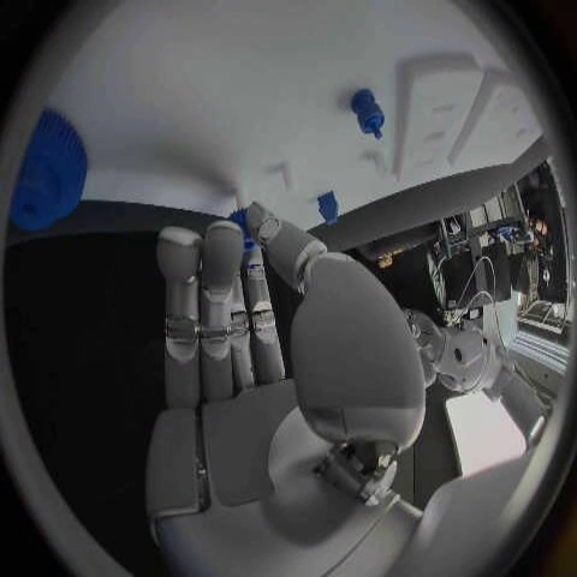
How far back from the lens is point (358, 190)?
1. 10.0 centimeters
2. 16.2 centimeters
2. 16.2 centimeters
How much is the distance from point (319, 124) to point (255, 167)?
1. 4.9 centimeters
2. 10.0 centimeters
1. 4.9 centimeters
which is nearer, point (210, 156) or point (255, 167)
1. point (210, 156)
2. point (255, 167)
1. point (210, 156)
